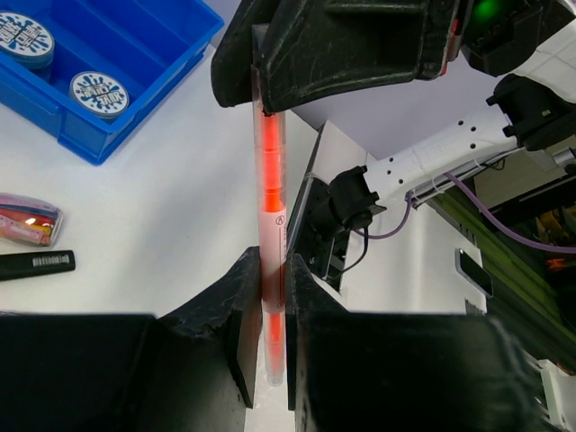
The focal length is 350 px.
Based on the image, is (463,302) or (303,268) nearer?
(303,268)

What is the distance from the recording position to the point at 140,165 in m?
0.493

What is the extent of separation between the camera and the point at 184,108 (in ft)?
1.924

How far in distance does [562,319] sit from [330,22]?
4.370 meters

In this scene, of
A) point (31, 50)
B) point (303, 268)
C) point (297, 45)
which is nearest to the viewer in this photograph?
point (297, 45)

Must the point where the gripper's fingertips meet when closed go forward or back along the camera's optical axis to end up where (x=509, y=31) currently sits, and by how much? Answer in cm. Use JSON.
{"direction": "forward", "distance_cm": 6.4}

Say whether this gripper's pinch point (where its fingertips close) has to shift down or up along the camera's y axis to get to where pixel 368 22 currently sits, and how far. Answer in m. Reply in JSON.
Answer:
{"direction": "up", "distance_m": 0.085}

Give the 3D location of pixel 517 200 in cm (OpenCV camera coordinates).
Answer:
(209.1, -17.3, 318.4)

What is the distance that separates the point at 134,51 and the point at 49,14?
0.121m

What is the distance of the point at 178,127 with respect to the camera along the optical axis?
561mm

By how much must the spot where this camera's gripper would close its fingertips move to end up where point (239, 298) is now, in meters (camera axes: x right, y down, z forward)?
(-0.007, 0.004, -0.057)

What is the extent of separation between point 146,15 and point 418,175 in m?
0.481

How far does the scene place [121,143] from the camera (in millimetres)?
487

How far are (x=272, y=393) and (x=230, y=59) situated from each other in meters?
0.454

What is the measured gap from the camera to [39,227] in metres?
0.349

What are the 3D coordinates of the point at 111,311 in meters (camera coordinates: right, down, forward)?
(-0.198, 0.104, 0.394)

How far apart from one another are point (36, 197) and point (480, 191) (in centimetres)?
378.1

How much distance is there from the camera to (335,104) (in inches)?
30.79

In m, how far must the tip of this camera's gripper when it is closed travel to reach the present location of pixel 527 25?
0.211

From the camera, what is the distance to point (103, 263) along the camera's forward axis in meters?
0.410

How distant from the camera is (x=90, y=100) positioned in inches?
15.90

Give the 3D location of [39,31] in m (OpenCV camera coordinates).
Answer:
(-0.287, -0.217, 0.404)

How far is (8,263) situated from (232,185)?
31.3 centimetres

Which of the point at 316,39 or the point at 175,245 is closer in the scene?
the point at 316,39

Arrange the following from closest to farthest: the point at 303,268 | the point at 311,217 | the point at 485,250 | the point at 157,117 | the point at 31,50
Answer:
the point at 303,268 → the point at 31,50 → the point at 157,117 → the point at 311,217 → the point at 485,250

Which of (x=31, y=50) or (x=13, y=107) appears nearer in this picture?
(x=31, y=50)

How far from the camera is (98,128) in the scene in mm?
389
